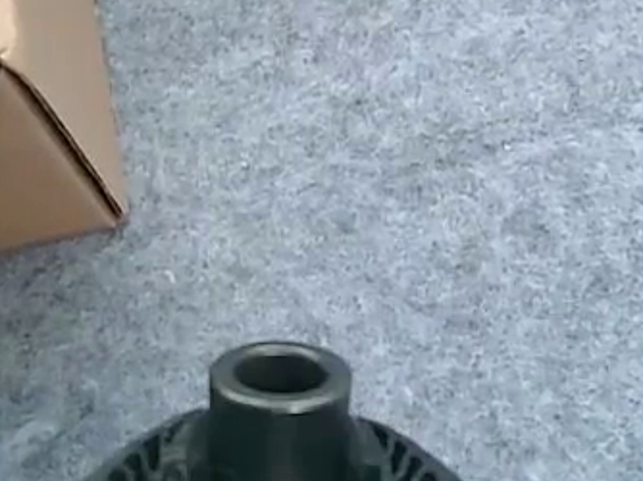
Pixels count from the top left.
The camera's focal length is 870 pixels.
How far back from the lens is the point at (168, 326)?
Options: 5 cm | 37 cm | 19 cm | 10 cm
19 cm
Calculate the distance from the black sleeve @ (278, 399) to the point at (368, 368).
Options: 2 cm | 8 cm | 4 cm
8 cm
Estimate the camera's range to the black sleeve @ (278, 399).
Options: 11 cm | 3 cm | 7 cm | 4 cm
11 cm
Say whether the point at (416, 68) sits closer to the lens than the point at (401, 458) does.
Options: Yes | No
No
